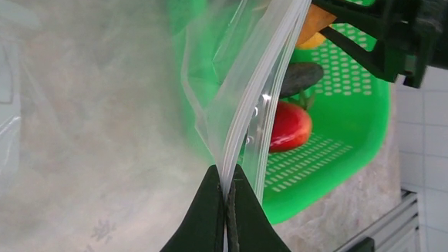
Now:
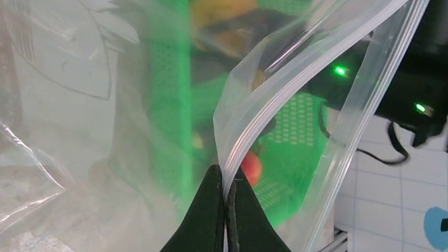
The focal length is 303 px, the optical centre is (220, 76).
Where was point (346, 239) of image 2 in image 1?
[416, 200]
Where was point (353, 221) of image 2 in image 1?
[423, 180]
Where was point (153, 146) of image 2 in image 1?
[184, 106]
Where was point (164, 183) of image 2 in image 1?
[201, 147]
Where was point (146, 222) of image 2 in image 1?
[184, 189]
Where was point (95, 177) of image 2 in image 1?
[120, 143]
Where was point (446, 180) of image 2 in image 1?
out of view
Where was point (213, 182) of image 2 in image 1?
on the gripper
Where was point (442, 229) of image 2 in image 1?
out of view
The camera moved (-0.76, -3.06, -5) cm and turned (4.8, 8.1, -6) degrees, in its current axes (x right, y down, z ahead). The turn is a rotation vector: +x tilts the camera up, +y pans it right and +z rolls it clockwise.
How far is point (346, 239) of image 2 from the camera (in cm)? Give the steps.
Same point in image 1: (416, 200)
Lens distortion: small
Corrected for the turn = (416, 200) rotated by (-4.8, -8.1, 6) degrees = (352, 237)
Disparity in x = 352 - 346 = 6 px, too small to triangulate
Depth by eye ≈ 72.4 cm
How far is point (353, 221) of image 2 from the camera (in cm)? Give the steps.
Same point in image 1: (423, 180)
Lens distortion: small
Corrected for the turn = (423, 180) rotated by (-4.8, -8.1, 6) degrees = (359, 218)
Disparity in x = 359 - 353 = 6 px, too small to triangulate
Depth by eye ≈ 71.8 cm
